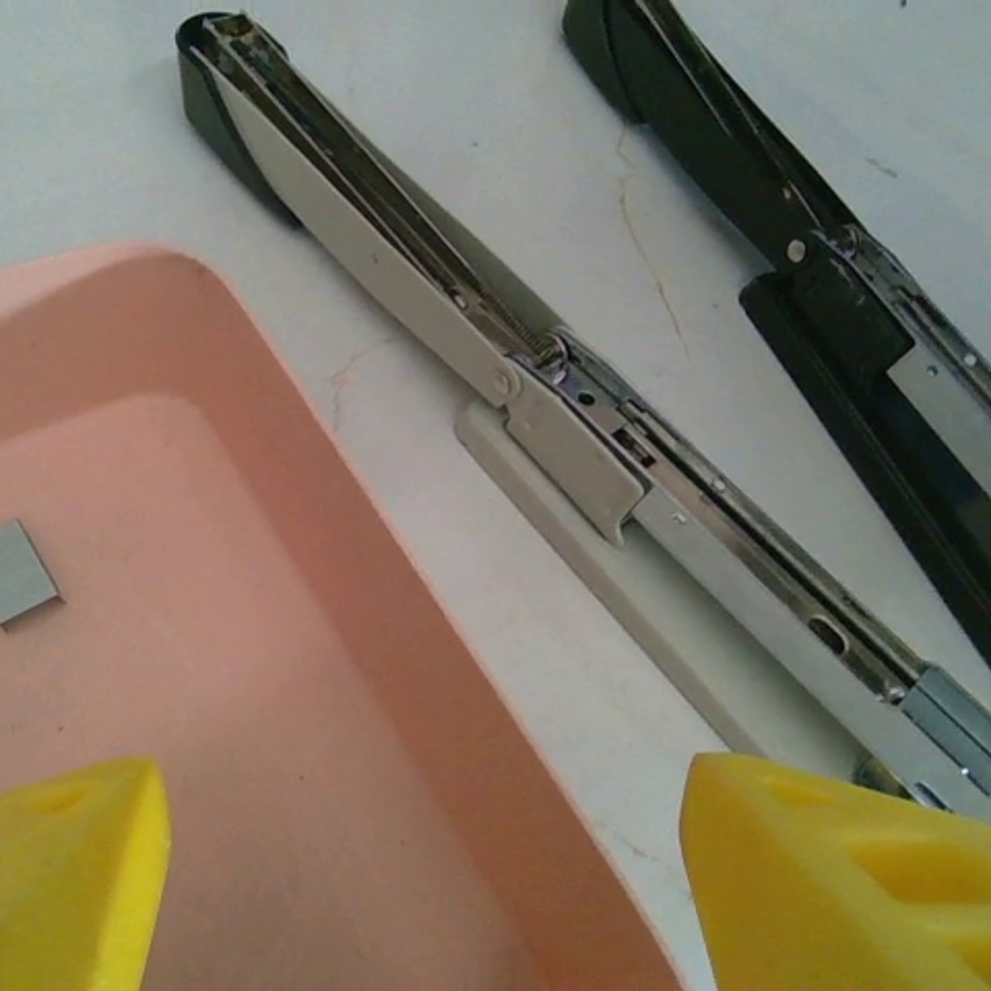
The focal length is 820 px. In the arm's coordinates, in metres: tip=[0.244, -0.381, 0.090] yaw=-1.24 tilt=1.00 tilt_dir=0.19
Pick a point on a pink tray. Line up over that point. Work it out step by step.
Pink tray: pixel (267, 434)
Where the gripper would land: (351, 868)
Offset right in the image ≈ -0.023 m
Offset up in the image ≈ 0.080 m
Image right, in the arm's axes = (cos(yaw), sin(yaw)) = (cos(-1.24), sin(-1.24)) = (0.325, -0.946)
Image up, in the arm's axes = (-sin(yaw), cos(yaw)) = (0.946, 0.325)
Move = offset right · image right + offset up · image up = -0.023 · (0.325, -0.946) + 0.080 · (0.946, 0.325) = (0.068, 0.048) m
Target = tip + move = (0.244, -0.381) + (0.068, 0.048) = (0.312, -0.333) m
Length of the move = √(0.068² + 0.048²) = 0.083 m
Lined up to begin with (within 0.02 m)? 0.083 ≥ 0.02, so no
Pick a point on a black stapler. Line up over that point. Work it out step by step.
Black stapler: pixel (845, 331)
Where the gripper would land: (351, 868)
Offset right in the image ≈ 0.129 m
Offset up in the image ≈ 0.133 m
Image right, in the arm's axes = (cos(yaw), sin(yaw)) = (cos(-1.24), sin(-1.24)) = (0.325, -0.946)
Image up, in the arm's axes = (-sin(yaw), cos(yaw)) = (0.946, 0.325)
Move = offset right · image right + offset up · image up = 0.129 · (0.325, -0.946) + 0.133 · (0.946, 0.325) = (0.168, -0.079) m
Target = tip + move = (0.244, -0.381) + (0.168, -0.079) = (0.412, -0.460) m
Length of the move = √(0.168² + (-0.079)²) = 0.186 m
Lined up to begin with (within 0.02 m)? 0.186 ≥ 0.02, so no
